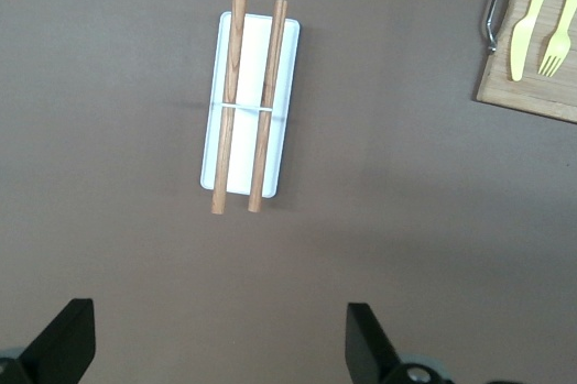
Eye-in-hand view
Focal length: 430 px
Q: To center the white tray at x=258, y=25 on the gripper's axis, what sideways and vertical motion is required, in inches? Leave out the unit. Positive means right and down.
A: [0.9, -8.1]
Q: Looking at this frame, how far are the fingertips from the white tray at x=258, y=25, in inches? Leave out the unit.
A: 17.7
